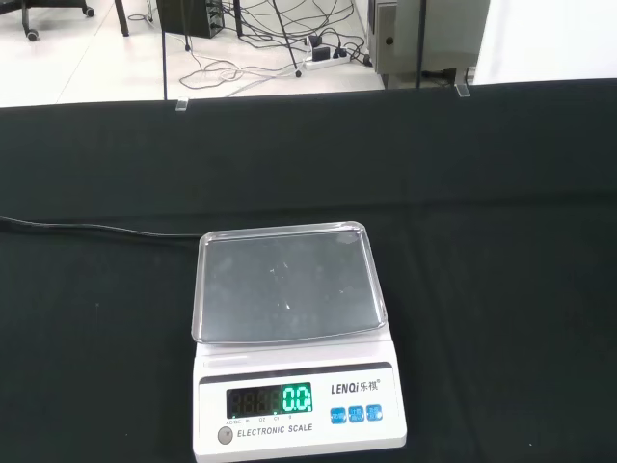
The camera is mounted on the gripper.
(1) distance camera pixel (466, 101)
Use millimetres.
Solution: about 1036 mm
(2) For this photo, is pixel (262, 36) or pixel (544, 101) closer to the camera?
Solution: pixel (544, 101)
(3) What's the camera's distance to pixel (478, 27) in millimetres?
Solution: about 2186 mm
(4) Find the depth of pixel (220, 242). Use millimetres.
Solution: about 647 mm
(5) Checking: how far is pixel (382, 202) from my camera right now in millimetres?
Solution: about 815 mm
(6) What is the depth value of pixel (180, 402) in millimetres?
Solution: about 575 mm
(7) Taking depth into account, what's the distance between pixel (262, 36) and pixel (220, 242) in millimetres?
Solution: about 2607 mm
